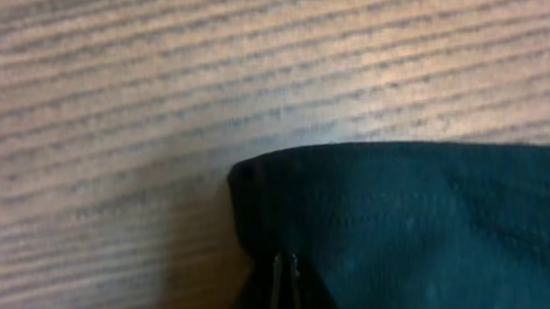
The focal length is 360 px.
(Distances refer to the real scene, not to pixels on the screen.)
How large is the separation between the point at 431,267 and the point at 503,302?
0.076 ft

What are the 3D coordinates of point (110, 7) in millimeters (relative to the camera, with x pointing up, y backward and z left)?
(49, -118, 55)

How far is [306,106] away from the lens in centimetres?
11.4

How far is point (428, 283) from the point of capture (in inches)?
4.06

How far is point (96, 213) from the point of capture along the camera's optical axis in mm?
104

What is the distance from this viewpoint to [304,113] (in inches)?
4.48

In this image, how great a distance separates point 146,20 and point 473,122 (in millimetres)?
115

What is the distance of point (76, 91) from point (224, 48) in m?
0.048

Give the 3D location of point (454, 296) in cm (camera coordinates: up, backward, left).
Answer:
(-4.1, -10.2, -5.2)

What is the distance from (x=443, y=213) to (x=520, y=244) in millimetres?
25

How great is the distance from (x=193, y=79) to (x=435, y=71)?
0.268ft

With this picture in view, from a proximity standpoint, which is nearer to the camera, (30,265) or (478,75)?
(30,265)

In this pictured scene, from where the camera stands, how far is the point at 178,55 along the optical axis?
116 mm

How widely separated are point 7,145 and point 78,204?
28mm

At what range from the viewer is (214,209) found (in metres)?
0.106

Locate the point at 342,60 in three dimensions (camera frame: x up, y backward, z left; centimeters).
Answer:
(3.2, -11.9, -2.3)

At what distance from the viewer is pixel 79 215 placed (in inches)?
4.08

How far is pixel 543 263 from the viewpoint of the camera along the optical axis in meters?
0.104

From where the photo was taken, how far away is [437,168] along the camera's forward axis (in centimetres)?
10.8
